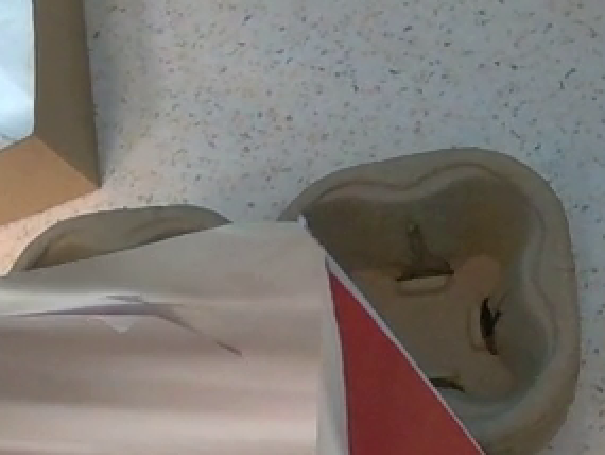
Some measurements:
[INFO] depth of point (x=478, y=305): 307 mm.
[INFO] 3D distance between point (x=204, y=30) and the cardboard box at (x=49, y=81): 90 mm.
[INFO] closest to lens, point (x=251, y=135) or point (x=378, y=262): Point (x=378, y=262).
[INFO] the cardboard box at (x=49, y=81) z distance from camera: 445 mm.
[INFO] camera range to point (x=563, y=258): 264 mm.
